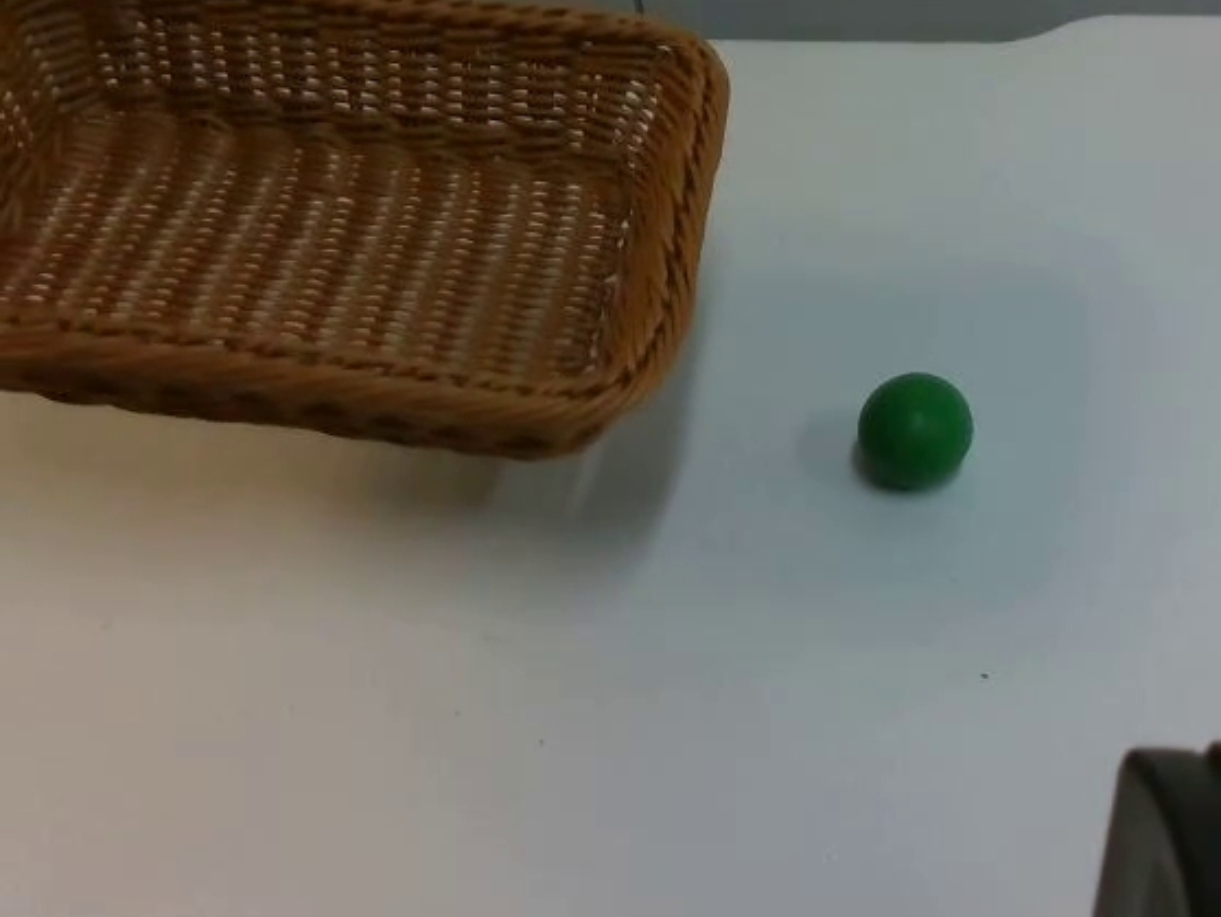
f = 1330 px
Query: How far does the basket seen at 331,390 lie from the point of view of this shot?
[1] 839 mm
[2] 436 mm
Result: [2] 436 mm
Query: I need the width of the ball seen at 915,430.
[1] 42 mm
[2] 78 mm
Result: [1] 42 mm
